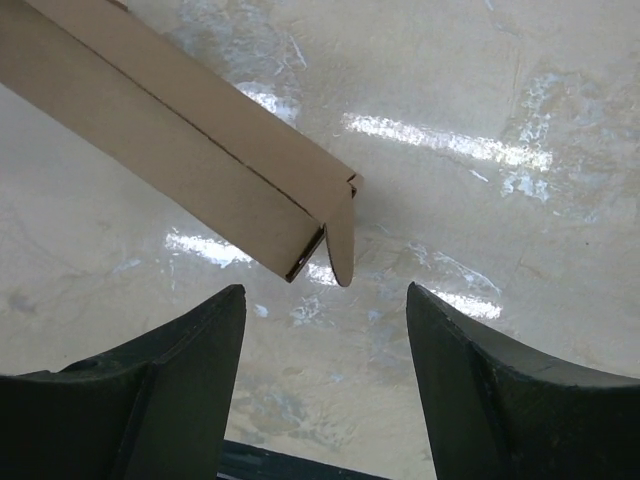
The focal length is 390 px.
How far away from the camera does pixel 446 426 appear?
100 millimetres

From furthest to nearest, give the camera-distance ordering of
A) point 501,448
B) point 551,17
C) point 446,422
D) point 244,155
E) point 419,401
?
point 419,401
point 551,17
point 244,155
point 446,422
point 501,448

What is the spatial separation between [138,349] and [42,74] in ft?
0.476

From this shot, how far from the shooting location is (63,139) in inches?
10.40

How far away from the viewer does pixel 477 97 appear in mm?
236

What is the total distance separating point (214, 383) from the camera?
0.109 m

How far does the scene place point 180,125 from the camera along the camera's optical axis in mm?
163

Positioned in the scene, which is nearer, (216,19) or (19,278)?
(216,19)

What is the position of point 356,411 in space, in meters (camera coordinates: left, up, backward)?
(-0.020, -0.119, -0.281)

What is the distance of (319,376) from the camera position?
0.279 m

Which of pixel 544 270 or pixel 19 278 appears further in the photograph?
pixel 19 278

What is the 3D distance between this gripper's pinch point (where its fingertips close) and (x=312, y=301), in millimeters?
122

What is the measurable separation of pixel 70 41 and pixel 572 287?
0.985 ft

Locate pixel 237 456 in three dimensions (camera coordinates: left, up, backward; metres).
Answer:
(0.070, -0.162, -0.301)

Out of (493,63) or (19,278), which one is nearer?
(493,63)

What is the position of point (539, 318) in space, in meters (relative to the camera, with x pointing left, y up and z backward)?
(-0.139, -0.048, -0.257)

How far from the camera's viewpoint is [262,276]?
269mm

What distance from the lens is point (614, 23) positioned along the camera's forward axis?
8.75 inches

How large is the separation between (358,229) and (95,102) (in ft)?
0.519

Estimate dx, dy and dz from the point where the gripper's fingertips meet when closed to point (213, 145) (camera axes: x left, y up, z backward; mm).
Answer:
(46, 60, -14)

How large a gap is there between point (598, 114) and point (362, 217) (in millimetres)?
153

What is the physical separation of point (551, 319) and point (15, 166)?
14.94 inches

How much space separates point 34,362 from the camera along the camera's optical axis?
0.978 feet

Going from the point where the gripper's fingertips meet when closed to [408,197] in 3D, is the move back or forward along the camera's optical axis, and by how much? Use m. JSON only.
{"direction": "forward", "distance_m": 0.101}

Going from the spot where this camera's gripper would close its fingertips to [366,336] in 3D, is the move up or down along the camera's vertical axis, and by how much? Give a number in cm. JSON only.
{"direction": "down", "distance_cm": 4.4}

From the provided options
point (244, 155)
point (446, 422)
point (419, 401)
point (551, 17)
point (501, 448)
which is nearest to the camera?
point (501, 448)

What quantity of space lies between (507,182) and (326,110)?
0.121 meters
